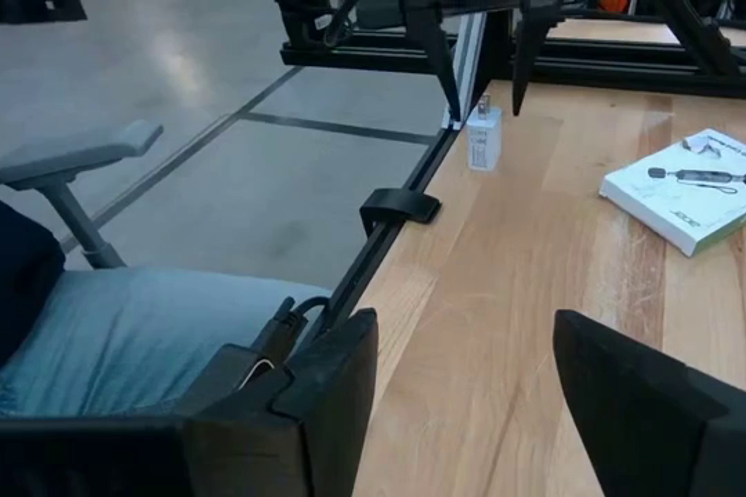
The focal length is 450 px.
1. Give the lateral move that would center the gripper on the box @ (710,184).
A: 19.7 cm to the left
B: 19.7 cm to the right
B
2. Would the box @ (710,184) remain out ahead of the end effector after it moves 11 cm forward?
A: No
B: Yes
B
